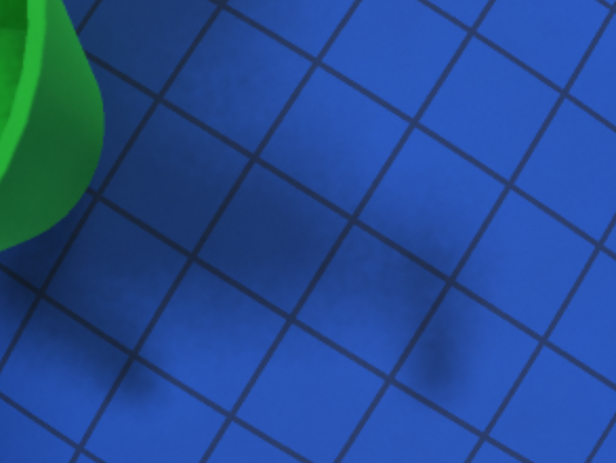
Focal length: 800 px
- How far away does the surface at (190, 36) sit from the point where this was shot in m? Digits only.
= 0.211
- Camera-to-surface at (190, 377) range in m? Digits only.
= 0.208
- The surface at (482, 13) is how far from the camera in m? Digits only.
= 0.212
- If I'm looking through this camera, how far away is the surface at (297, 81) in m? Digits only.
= 0.211
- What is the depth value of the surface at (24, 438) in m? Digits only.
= 0.207
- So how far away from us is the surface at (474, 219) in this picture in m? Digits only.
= 0.210
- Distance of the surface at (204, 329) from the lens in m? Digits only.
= 0.209
